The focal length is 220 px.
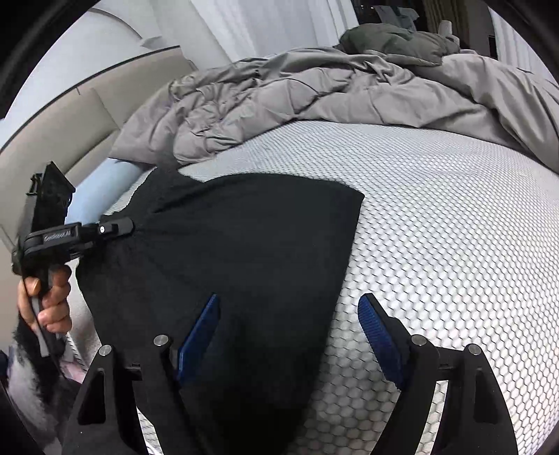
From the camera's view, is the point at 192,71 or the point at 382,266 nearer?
the point at 382,266

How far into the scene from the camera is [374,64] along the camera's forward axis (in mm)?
407

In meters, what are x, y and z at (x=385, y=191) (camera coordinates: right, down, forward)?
(0.122, -0.060, 0.245)

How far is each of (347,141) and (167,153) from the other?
21.76 inches

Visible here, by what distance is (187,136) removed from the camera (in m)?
0.584

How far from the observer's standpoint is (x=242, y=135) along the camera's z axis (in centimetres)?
56.5

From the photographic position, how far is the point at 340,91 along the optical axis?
19.24 inches

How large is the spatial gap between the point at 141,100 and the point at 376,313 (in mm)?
1801

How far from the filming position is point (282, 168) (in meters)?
0.376

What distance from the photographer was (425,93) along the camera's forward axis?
33.7cm

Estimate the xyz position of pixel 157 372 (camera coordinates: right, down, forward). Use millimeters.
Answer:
(-42, 43, 50)

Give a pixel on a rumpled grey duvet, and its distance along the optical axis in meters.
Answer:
[314, 94], 0.501 meters

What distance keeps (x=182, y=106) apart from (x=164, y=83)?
107.9 centimetres

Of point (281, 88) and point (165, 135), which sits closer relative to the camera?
point (281, 88)

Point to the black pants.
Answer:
[244, 252]

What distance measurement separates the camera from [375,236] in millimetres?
199

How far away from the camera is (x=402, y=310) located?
139 mm

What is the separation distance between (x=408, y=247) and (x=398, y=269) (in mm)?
28

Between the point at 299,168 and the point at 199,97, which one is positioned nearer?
the point at 299,168
